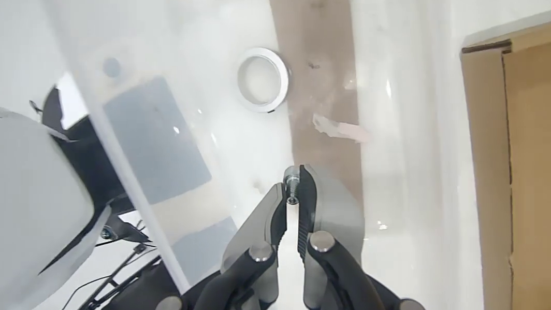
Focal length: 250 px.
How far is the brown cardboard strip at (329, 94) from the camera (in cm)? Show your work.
Actual span ≈ 5.6 cm
Edge pixels: (287, 98), (357, 92)
Span in the image = √((357 − 287)² + (98 − 92)²) = 70 px
Depth = focal length × actual span ÷ span in the image = 250 × 5.6 ÷ 70 = 20.0 cm
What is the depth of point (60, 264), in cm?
28.2
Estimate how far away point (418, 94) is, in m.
0.190
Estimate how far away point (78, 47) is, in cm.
13.4
